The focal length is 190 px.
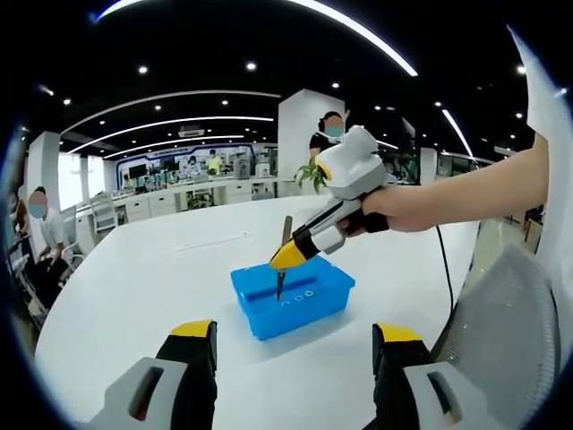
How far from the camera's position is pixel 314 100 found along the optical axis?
2583 mm

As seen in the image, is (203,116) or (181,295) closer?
(181,295)

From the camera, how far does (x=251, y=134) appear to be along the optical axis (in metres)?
4.594

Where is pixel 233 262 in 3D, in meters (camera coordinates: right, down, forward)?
(-0.156, 0.074, 0.432)

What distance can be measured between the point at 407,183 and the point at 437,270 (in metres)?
1.411

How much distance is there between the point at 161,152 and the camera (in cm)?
392.8

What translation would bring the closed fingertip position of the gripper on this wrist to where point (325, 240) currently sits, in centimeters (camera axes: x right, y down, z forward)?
(2.7, -4.9, 9.1)

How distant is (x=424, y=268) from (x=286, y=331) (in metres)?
0.371

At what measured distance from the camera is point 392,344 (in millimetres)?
73

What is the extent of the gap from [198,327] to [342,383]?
6.98 inches

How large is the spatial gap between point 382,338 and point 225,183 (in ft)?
9.158

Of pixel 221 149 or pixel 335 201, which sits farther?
pixel 221 149

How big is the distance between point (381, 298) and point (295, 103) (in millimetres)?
3369

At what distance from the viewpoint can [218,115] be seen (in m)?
3.688

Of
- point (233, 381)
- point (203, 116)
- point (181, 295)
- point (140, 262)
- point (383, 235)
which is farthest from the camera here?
point (203, 116)

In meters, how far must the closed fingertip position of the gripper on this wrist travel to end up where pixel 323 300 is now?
0.147

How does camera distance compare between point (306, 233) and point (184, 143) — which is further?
point (184, 143)

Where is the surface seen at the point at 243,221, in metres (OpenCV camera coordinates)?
(-0.226, -0.042, 0.754)

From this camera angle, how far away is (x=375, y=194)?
0.649 feet

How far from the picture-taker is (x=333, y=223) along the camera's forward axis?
0.661 ft

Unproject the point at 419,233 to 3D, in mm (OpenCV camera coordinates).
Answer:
(476, 5, 634)

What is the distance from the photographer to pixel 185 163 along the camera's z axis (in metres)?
4.187

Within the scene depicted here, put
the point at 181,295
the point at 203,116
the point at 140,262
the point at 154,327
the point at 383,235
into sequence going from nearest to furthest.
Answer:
1. the point at 154,327
2. the point at 181,295
3. the point at 140,262
4. the point at 383,235
5. the point at 203,116

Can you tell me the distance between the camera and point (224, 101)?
10.571 feet

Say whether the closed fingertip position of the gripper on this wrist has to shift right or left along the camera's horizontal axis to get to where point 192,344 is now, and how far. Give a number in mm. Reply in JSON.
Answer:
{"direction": "left", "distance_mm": 54}

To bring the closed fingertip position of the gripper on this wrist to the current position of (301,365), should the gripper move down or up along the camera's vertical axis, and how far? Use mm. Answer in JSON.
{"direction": "down", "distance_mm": 105}

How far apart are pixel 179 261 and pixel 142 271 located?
0.366 feet
